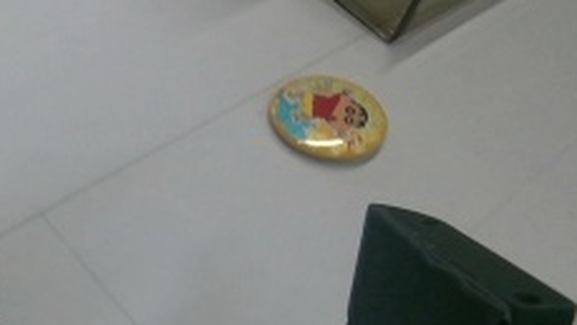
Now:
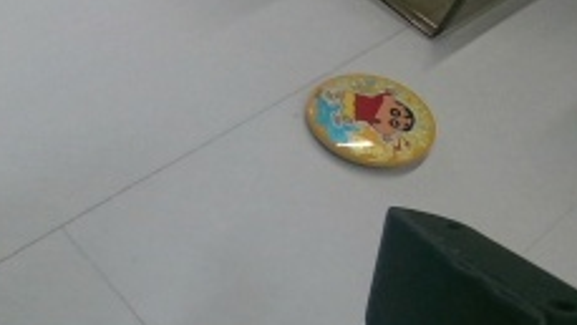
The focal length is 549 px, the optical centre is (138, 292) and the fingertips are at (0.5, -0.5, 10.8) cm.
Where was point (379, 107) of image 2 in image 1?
[335, 106]
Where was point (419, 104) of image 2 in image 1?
[373, 103]
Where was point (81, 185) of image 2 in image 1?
[60, 176]
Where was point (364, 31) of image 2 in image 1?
[326, 37]
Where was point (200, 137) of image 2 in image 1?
[171, 133]
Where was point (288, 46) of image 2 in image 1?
[255, 51]
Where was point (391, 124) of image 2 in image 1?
[346, 121]
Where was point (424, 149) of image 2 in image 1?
[376, 144]
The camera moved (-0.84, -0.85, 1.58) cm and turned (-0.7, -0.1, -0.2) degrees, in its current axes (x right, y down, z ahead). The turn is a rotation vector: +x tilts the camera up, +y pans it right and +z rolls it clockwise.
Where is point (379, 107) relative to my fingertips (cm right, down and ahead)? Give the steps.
In image 1: (335, 106)
Lens distortion: small
With the camera's turn undone = (335, 106) rotated by (0.7, 0.1, 0.2) degrees = (338, 99)
Parallax in x = 338 - 379 = -41 px
Pixels from centre = 338 - 138 = 200 px
Depth = (focal length * move right - pixels from centre * move ahead) / parallax = (549 * (-0.84) - 200 * 1.58) / (-41) = (-461.16 - 316) / (-41) = -777.16 / (-41) = 19.0 cm
Right of the camera = (x - centre x) * depth / focal length = (379 - 138) * 19.0 / 549 = 8.3 cm
Down from the camera = (y - centre y) * depth / focal length = (107 - 292) * 19.0 / 549 = -6.4 cm
From the fingertips = (right, down, depth) - fingertips = (8.3, -6.4, 19.0) - (0.5, -0.5, 10.8) = (7.8, -5.9, 8.2) cm
Would the fingertips close on that exact spot? no
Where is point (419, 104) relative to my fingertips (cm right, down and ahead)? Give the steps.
In image 1: (373, 103)
Lens distortion: small
With the camera's turn undone = (373, 103) rotated by (0.7, 0.1, 0.2) degrees = (376, 96)
Parallax in x = 376 - 419 = -43 px
Pixels from centre = 376 - 138 = 238 px
Depth = (focal length * move right - pixels from centre * move ahead) / parallax = (549 * (-0.84) - 238 * 1.58) / (-43) = (-461.16 - 376.04) / (-43) = -837.2 / (-43) = 19.5 cm
Right of the camera ~ 10.1 cm
Down from the camera ~ -6.8 cm
From the fingertips = (right, down, depth) - fingertips = (10.1, -6.8, 19.5) - (0.5, -0.5, 10.8) = (9.6, -6.3, 8.7) cm
Would the fingertips close on that exact spot? no
